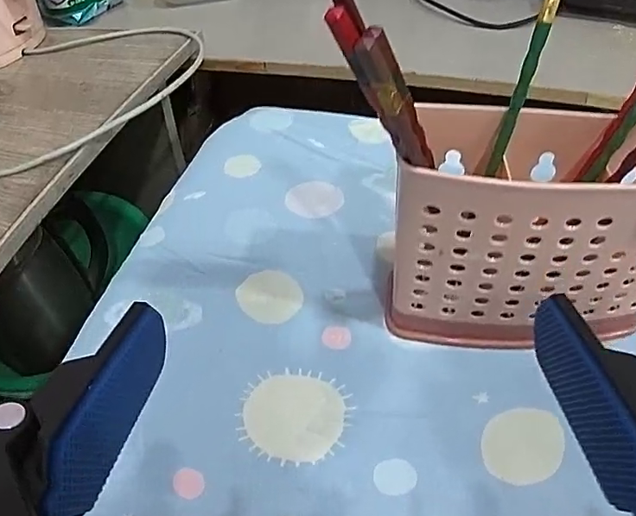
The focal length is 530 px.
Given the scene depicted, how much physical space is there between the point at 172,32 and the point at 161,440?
473mm

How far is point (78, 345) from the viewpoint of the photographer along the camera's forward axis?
36.2 centimetres

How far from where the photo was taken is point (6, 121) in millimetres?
473

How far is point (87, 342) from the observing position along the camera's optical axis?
0.359 m

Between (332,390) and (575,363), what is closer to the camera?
(575,363)

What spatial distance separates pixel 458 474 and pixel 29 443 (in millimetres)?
265

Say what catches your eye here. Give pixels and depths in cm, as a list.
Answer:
- pale-blue planet-patterned cloth (311, 459): 30.0 cm

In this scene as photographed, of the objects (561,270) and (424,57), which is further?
(424,57)

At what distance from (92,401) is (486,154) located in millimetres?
270

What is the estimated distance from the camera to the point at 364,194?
0.448 meters

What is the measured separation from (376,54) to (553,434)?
24.8 centimetres

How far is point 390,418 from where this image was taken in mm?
314

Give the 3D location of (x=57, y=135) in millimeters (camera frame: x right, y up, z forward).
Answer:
(-246, 105, 447)

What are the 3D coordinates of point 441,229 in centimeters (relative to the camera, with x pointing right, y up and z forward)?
(6.5, 1.4, 27.6)

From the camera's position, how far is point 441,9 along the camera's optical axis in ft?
2.108

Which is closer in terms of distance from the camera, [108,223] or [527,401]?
[527,401]

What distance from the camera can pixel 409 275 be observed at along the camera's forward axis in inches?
12.32

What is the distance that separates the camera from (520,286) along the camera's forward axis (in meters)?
0.298
